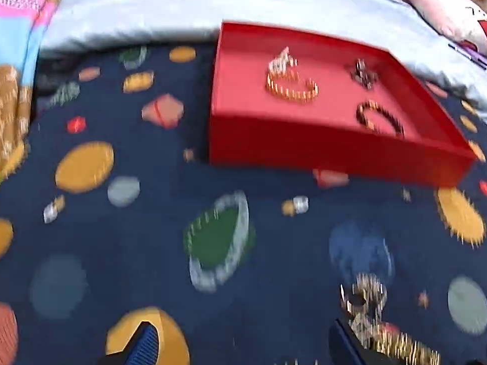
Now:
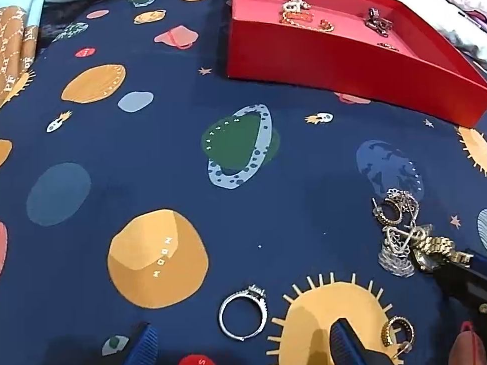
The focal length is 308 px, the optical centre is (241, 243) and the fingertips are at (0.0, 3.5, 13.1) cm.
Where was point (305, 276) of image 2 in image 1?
[272, 363]
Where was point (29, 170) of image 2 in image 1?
[30, 258]
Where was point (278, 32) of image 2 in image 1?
[257, 124]
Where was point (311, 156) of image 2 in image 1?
[285, 250]
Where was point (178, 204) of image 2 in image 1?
[163, 303]
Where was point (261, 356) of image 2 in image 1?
out of view
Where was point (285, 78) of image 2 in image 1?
[264, 163]
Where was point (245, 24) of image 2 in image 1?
[223, 120]
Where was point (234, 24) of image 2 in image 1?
[213, 118]
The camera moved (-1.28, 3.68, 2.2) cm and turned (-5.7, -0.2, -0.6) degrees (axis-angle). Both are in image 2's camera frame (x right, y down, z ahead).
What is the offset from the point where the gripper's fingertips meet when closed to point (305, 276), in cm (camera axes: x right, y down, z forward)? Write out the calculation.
In image 1: (272, 363)
Lens distortion: too large to triangulate
Estimated depth ≈ 14.0 cm
Right of the camera = (x - centre x) × depth / focal length = (305 - 241) × 14.0 / 308 = 2.9 cm
Down from the camera = (y - centre y) × depth / focal length = (276 - 243) × 14.0 / 308 = 1.5 cm
Offset = (right, down, depth) - fingertips = (2.9, 1.5, 14.0) - (0.0, 3.5, 13.1) = (2.9, -2.0, 0.9) cm
Would the fingertips close on that exact spot? maybe
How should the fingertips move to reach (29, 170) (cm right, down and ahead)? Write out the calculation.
In image 1: (30, 258)
Lens distortion: too large to triangulate
Estimated depth ≈ 15.1 cm
Right of the camera ≈ -12.9 cm
Down from the camera ≈ -4.4 cm
Offset = (right, down, depth) - fingertips = (-12.9, -4.4, 15.1) - (0.0, 3.5, 13.1) = (-12.9, -7.9, 2.0) cm
Would the fingertips close on that exact spot? no
